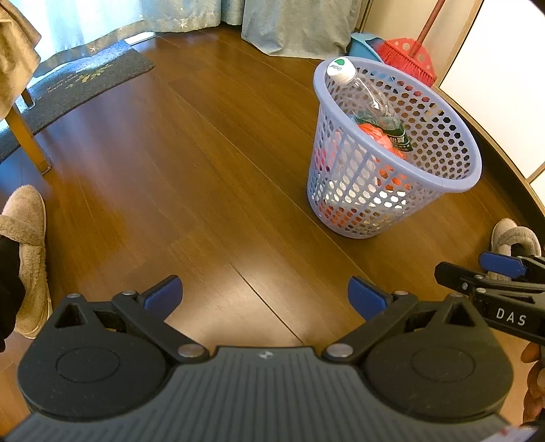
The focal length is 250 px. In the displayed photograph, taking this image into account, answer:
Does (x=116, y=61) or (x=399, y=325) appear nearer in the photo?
(x=399, y=325)

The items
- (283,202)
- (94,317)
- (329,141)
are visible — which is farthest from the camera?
(283,202)

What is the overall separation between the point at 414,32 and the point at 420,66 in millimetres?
173

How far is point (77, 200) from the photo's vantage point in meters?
0.341

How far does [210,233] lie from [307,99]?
0.407 m

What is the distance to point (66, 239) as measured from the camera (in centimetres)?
30.6

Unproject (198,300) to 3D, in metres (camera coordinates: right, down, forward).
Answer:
(-0.093, 0.105, 0.302)

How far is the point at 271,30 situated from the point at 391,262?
69.0 centimetres

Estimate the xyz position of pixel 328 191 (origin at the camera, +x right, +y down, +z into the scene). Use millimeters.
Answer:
(72, -33, 309)

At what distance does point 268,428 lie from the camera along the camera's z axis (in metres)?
0.036

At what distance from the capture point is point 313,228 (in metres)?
0.375

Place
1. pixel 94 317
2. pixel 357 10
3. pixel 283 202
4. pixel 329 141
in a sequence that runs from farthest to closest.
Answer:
pixel 357 10 > pixel 283 202 > pixel 329 141 > pixel 94 317

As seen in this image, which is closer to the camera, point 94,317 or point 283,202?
point 94,317

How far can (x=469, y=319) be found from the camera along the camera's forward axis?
0.063 m

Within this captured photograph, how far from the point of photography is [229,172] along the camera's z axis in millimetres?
409

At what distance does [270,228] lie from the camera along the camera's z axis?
0.367 metres

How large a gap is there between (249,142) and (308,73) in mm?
358

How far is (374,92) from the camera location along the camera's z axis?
0.857ft

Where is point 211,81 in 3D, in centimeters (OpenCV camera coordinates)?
(-14.5, -33.6, 54.3)

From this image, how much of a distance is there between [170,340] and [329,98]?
0.742 ft

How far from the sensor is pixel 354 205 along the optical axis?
0.934 ft

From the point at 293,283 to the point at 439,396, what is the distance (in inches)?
11.80
